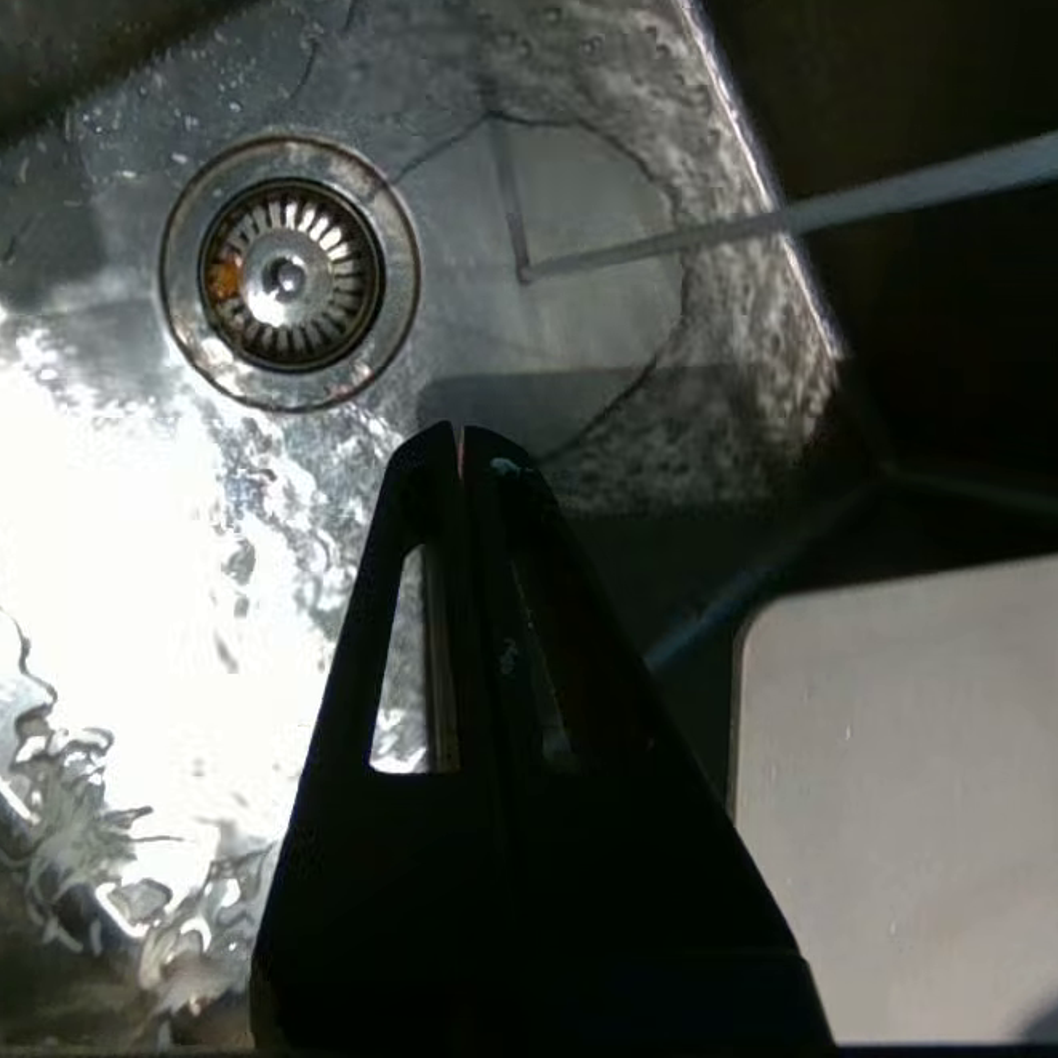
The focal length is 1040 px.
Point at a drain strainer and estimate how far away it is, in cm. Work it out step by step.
Position in the image: (285, 247)
Opposite edges: (289, 140), (289, 408)
Apparent span = 408 − 140 = 268 px
Actual span ≈ 11.7 cm
Distance from the camera = focal length × actual span / apparent span = 1040 × 11.7 / 268 = 45.4 cm
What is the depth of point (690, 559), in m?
0.54
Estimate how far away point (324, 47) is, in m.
0.45
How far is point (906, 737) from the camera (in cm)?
32.0
